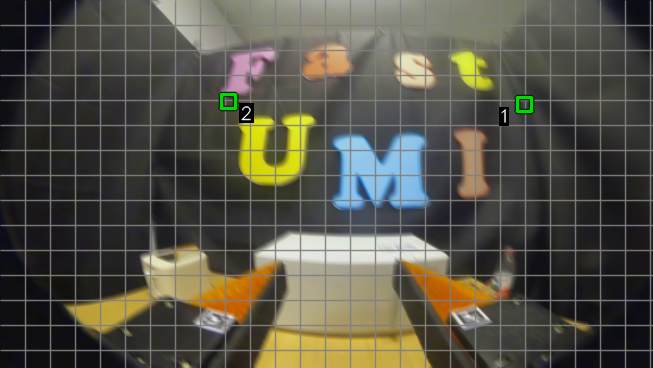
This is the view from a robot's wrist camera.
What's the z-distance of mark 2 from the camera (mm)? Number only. 902
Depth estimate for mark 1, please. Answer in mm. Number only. 685
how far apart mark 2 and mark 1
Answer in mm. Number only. 1378
